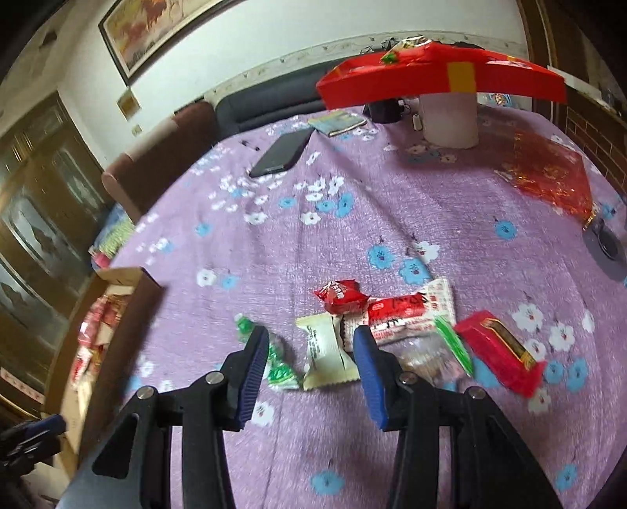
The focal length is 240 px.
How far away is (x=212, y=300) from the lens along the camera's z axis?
0.722 feet

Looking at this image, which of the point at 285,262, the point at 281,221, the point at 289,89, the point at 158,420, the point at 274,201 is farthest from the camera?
the point at 289,89

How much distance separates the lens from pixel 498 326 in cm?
10.7

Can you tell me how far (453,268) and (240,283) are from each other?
0.185 m

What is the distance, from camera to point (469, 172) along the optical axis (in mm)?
211

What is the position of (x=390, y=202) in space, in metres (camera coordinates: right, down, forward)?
(0.079, -0.066, 0.219)

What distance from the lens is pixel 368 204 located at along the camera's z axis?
0.671ft

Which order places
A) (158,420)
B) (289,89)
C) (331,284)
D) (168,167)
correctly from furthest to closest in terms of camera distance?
(168,167) → (289,89) → (331,284) → (158,420)

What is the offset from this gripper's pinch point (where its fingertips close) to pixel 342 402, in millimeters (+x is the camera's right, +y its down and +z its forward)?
(19, 44, 2)

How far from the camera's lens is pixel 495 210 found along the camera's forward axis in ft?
0.562

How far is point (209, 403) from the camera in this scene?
6.4 cm

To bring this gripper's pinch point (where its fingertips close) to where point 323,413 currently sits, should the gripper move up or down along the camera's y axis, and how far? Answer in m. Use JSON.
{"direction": "down", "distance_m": 0.052}

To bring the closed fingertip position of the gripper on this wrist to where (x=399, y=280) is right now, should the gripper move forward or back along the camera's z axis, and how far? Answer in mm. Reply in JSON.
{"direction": "forward", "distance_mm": 35}

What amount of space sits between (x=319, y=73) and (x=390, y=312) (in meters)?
1.441

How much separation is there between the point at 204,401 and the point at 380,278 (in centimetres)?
14.6

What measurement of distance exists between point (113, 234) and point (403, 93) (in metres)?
2.441

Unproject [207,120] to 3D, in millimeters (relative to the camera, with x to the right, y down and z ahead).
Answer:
(-760, -1119, 1428)

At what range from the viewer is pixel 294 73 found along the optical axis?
1.099 metres

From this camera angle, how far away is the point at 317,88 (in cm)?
17.6

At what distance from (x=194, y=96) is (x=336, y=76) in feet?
6.310

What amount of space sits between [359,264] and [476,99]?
280 millimetres

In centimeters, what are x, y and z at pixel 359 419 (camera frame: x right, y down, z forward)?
(3.0, 8.9, 12.1)

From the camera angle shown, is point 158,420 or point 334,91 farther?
point 334,91

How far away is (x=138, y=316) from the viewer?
0.228 metres

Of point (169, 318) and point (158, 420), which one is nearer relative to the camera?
point (158, 420)

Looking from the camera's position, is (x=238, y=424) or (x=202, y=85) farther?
(x=202, y=85)

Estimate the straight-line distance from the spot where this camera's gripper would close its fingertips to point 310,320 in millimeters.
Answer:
33
